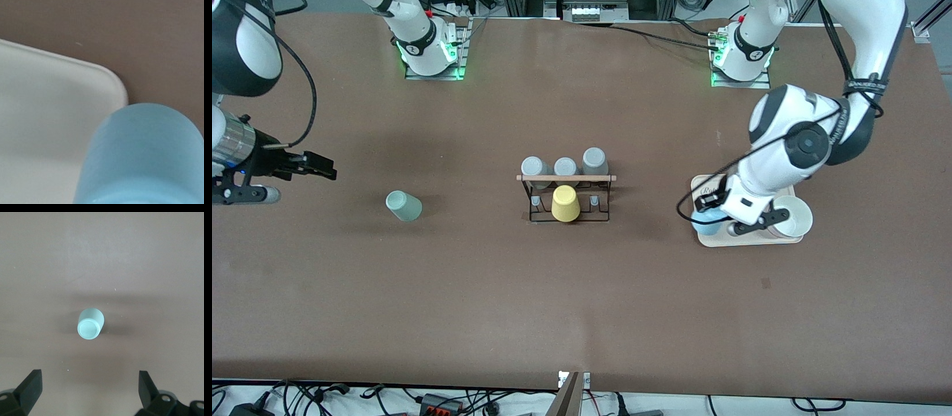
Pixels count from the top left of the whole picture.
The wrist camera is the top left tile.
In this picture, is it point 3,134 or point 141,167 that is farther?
point 3,134

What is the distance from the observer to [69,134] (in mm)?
356

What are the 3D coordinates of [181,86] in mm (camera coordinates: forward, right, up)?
(337, 78, 15)

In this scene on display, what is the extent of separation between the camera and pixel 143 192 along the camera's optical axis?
0.418ft

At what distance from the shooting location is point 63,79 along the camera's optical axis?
0.348 meters

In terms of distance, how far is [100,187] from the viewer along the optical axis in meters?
0.134

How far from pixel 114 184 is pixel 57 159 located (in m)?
0.236

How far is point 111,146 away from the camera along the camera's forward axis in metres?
0.162

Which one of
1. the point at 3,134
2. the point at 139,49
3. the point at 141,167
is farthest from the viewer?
the point at 3,134

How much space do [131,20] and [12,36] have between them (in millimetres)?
112

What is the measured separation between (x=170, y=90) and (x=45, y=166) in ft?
0.479

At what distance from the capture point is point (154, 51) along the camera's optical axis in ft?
1.100

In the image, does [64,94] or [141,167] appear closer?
[141,167]

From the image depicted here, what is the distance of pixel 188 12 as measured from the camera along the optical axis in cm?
32.6

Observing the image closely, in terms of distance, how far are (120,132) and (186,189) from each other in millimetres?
51

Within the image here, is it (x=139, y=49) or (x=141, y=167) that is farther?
(x=139, y=49)

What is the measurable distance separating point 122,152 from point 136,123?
2.9 centimetres

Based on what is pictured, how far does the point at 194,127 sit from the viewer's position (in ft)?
0.639

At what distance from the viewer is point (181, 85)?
0.337 m

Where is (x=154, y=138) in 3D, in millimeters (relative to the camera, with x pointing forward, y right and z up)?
(160, 24, -17)

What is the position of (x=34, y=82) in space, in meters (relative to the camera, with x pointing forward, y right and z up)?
(0.352, -0.062, 0.017)

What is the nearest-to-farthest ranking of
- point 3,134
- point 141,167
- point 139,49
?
1. point 141,167
2. point 139,49
3. point 3,134

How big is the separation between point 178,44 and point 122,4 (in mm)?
64
